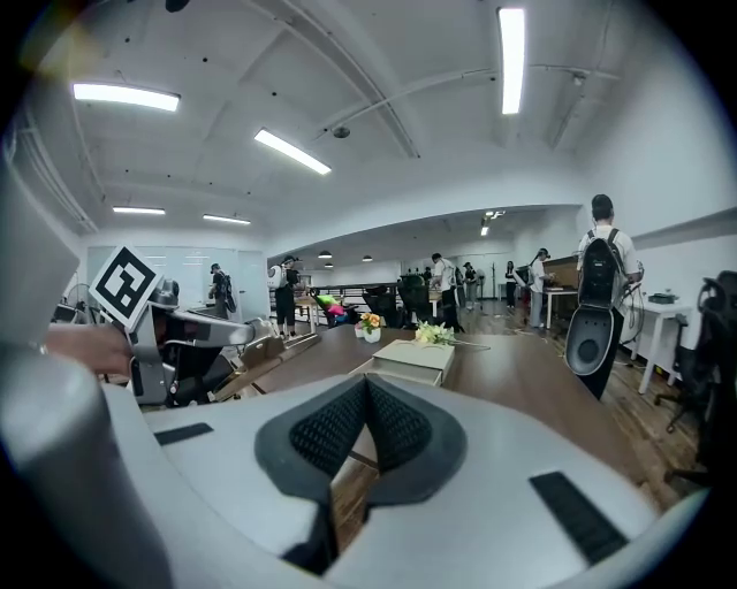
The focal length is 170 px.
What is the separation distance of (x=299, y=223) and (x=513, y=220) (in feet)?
19.727

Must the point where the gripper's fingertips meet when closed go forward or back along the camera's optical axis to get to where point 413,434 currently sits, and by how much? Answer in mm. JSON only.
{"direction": "back", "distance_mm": 41}

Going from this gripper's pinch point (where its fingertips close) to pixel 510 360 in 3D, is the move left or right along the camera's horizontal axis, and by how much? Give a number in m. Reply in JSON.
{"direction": "right", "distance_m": 0.512}

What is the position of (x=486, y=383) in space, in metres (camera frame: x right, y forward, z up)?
(0.332, 0.408, -0.265)

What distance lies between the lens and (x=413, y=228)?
4.870 m

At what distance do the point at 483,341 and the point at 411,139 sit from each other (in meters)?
3.211

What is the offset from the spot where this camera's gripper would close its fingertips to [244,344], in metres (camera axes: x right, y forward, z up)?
(-0.154, 0.082, -0.015)

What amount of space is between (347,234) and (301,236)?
1.549 meters

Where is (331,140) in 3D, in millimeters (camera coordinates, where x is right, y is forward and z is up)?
(-679, 2414, 2607)

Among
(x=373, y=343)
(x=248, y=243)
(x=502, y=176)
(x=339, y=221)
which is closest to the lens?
(x=373, y=343)

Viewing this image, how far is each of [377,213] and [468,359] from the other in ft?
10.611

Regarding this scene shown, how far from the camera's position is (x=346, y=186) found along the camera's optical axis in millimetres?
3512

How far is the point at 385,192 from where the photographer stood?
310.8 cm

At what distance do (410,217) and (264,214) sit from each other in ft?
15.235

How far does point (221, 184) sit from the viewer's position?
2.881 metres

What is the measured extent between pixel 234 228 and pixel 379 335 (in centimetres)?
597.7

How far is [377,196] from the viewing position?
125.93 inches

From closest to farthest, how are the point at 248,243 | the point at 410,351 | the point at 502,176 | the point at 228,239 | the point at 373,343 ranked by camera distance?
the point at 410,351
the point at 373,343
the point at 502,176
the point at 228,239
the point at 248,243

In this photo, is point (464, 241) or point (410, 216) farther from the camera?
point (464, 241)

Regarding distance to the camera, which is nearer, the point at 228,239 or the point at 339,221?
the point at 339,221

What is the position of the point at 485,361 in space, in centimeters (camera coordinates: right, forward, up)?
(41.0, 52.9, -25.3)

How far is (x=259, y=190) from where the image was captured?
11.574 feet

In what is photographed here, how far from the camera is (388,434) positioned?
0.270 ft

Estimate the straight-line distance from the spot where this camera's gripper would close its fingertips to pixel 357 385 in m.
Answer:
0.011

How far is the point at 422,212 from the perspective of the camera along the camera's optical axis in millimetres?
2822

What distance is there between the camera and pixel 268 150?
2.348 metres

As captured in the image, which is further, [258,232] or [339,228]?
[258,232]
